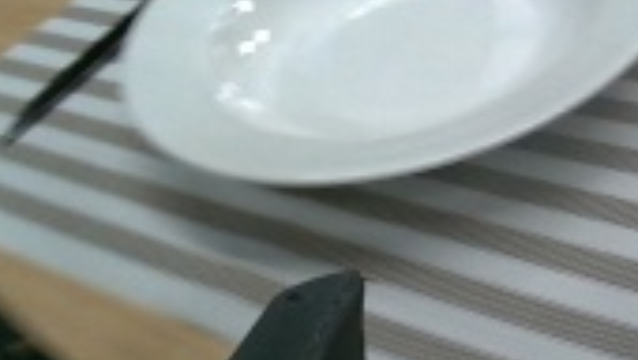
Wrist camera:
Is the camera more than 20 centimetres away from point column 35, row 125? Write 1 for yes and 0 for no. 1
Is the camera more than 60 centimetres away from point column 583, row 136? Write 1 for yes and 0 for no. 0
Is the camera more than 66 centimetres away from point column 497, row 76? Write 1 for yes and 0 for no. 0
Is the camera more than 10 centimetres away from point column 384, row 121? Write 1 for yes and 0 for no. 1
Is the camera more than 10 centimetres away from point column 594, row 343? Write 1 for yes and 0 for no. 1
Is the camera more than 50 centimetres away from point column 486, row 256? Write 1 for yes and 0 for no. 0
